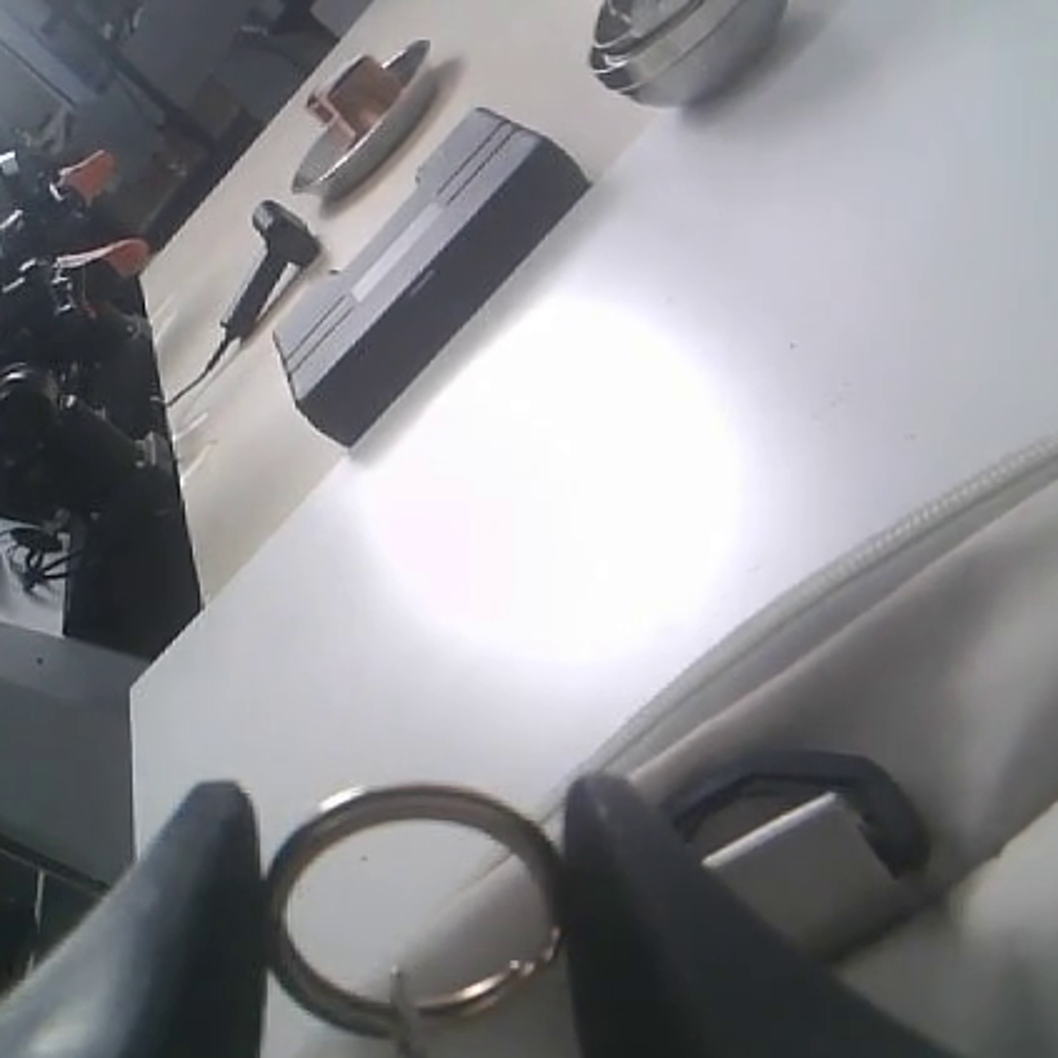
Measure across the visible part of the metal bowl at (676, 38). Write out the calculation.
Physical size ≈ 11.4 cm
Opposite edges: (589, 55), (754, 55)
Apparent size = 754 - 589 = 165 px
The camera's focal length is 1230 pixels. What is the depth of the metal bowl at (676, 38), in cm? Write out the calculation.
Distance = focal length * physical size / apparent size = 1230 * 11.4 / 165 = 85.0 cm
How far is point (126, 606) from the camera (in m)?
1.479
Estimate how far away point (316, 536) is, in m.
0.903
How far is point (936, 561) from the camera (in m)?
0.191
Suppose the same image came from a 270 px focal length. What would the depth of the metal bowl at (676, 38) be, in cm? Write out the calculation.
Distance = focal length * physical size / apparent size = 270 * 11.4 / 165 = 18.7 cm
